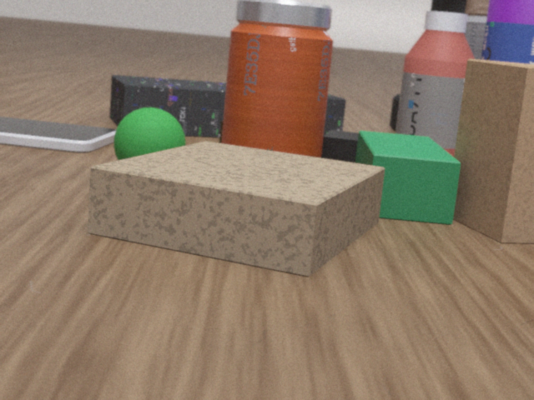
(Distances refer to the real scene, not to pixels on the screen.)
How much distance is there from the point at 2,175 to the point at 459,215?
24.0 centimetres

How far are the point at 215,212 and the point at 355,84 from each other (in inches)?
48.23

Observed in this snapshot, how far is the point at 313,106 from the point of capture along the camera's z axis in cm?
49.4

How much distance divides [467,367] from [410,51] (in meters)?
0.408

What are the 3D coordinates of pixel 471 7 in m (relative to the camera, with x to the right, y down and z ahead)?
(0.166, -0.158, 0.685)

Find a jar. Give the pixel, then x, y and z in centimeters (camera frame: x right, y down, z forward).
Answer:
(278, 77), at (0.6, -7.1, 48.2)

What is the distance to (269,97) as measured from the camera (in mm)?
485

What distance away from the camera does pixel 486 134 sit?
16.06 inches

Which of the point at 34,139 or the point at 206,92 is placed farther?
the point at 206,92

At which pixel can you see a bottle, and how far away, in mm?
[435,80], 596 mm

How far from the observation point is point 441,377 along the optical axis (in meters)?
0.231

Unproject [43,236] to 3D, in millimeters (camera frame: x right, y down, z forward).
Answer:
(-89, 15, 336)

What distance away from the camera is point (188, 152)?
0.394 meters

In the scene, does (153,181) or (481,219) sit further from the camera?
(481,219)

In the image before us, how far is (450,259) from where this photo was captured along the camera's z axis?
358 mm

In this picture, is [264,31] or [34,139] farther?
[34,139]

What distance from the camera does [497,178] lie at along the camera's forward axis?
0.398 metres

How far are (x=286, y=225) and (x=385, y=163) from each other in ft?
0.400

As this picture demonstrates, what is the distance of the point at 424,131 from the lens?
0.605 meters
